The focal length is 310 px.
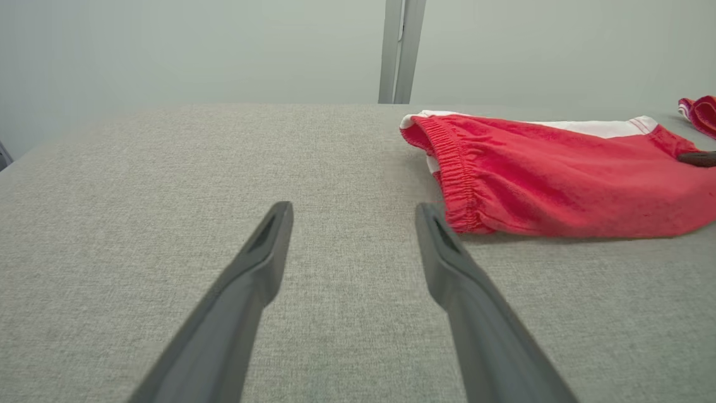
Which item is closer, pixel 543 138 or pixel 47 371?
pixel 47 371

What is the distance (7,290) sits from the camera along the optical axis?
0.577 ft

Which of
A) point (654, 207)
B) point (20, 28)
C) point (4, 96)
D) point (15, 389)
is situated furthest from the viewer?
point (4, 96)

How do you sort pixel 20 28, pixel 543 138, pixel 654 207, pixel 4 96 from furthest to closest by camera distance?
pixel 4 96, pixel 20 28, pixel 543 138, pixel 654 207

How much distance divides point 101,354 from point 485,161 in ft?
0.877

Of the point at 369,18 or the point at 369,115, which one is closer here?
the point at 369,115

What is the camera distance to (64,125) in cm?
69.8

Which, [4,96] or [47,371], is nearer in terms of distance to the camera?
[47,371]

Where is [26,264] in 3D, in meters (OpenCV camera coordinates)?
(-0.226, 0.044, 0.191)

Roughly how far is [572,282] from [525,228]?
1.70 inches

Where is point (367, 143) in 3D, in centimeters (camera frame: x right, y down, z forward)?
(0.9, -6.0, 31.7)

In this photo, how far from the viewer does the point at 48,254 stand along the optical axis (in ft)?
0.649

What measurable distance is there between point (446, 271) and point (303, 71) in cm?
68.2

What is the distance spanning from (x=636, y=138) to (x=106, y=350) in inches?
18.37

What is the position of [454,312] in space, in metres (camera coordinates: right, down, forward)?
(0.025, 0.029, 0.082)

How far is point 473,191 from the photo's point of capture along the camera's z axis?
220 mm

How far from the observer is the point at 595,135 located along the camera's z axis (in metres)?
0.302

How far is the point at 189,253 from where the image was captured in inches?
7.94

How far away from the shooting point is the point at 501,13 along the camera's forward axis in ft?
2.056

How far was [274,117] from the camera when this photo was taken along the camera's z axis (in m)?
0.370

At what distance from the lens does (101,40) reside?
0.593 metres

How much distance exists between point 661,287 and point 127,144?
0.474m

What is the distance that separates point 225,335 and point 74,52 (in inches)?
34.12
